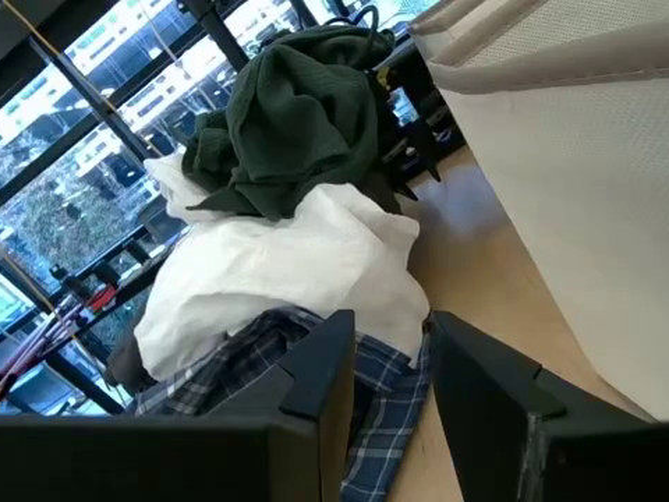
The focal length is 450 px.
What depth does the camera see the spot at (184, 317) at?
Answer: 0.38m
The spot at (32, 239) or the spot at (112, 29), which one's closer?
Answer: the spot at (112, 29)
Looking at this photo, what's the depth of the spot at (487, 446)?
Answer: 0.07m
